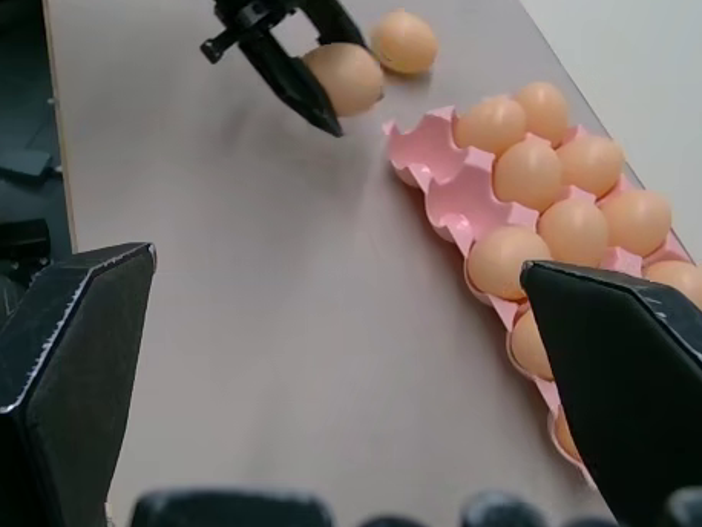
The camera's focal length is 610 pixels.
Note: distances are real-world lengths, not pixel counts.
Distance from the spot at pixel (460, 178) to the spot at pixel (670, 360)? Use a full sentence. The actual distance between the spot at pixel (670, 360) and the spot at pixel (460, 178) is close to 30.8 centimetres.
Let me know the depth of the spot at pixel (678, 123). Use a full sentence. In this image, the depth of the spot at pixel (678, 123) is roughly 49.4 centimetres.
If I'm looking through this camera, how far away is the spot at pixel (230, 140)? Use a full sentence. Seen from the camera, the spot at pixel (230, 140) lies at a depth of 37.0 centimetres.
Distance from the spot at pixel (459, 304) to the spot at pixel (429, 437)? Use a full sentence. The direct distance between the spot at pixel (429, 437) and the spot at pixel (459, 304) works out to 8.1 centimetres.
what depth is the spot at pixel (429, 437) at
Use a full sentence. The range from the camera to the spot at pixel (429, 437) is 31.6 centimetres.
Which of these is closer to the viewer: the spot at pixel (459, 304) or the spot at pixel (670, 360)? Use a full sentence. Measured from the camera, the closer of the spot at pixel (459, 304) and the spot at pixel (670, 360) is the spot at pixel (670, 360).
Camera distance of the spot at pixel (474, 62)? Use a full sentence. The estimated depth of the spot at pixel (474, 62) from the camera is 46.8 centimetres.
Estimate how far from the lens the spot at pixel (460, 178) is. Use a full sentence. The distance between the camera and the spot at pixel (460, 178) comes out to 37.1 centimetres.
